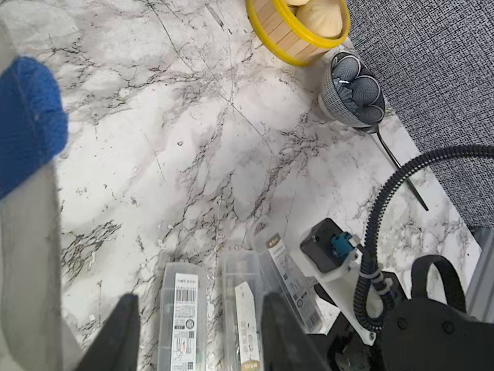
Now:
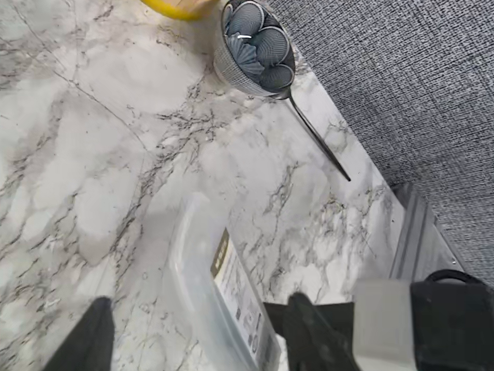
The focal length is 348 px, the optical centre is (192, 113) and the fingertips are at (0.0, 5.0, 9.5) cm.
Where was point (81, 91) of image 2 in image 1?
[234, 108]
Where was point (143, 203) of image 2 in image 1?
[270, 189]
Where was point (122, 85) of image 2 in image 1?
[258, 107]
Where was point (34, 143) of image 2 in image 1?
[210, 137]
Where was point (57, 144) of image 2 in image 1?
[221, 140]
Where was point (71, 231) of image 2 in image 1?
[229, 196]
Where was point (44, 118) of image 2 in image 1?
[214, 122]
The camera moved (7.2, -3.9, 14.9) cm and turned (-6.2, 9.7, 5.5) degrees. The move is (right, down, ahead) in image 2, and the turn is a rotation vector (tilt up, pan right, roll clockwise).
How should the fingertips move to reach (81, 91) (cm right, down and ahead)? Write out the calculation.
In image 1: (234, 108)
Lens distortion: small
Corrected for the turn = (234, 108) rotated by (6.2, -9.7, -5.5) degrees = (173, 69)
Shift in x = 173 - 81 = 92 px
Pixels from centre = 173 - 192 = -19 px
Depth = (focal length * move right - pixels from centre * move ahead) / shift = (348 * 7.2 - (-19) * 14.9) / 92 = (2505.6 - (-283.1)) / 92 = 2788.7 / 92 = 30.3 cm
Right of the camera ≈ -9.8 cm
Down from the camera ≈ -1.8 cm
From the fingertips = (right, down, depth) - fingertips = (-9.8, -1.8, 30.3) - (0.0, 5.0, 9.5) = (-9.8, -6.8, 20.8) cm
Between the fingers? no
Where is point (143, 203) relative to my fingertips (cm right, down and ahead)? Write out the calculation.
In image 1: (270, 189)
Lens distortion: small
Corrected for the turn = (270, 189) rotated by (6.2, -9.7, -5.5) degrees = (214, 144)
Shift in x = 214 - 143 = 71 px
Pixels from centre = 214 - 192 = 22 px
Depth = (focal length * move right - pixels from centre * move ahead) / shift = (348 * 7.2 - 22 * 14.9) / 71 = (2505.6 - 327.8) / 71 = 2177.8 / 71 = 30.7 cm
Right of the camera ≈ -4.4 cm
Down from the camera ≈ 7.5 cm
From the fingertips = (right, down, depth) - fingertips = (-4.4, 7.5, 30.7) - (0.0, 5.0, 9.5) = (-4.4, 2.5, 21.2) cm
Between the fingers? no
